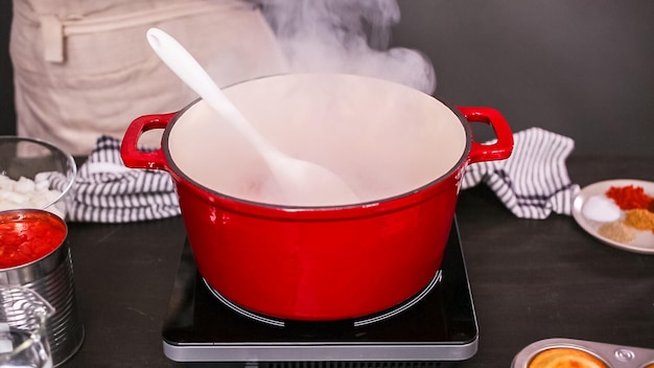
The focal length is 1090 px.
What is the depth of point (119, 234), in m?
1.125
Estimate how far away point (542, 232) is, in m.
1.125
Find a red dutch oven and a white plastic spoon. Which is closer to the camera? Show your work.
Red dutch oven: pixel (325, 237), depth: about 87.3 cm
White plastic spoon: pixel (279, 164), depth: about 100.2 cm
Compare the depths: 87.3 < 100.2
Closer: red dutch oven
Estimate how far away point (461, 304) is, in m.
0.963
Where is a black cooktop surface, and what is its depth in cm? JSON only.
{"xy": [325, 340], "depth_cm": 92.8}
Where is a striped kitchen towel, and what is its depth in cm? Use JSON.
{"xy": [530, 175], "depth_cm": 119.6}
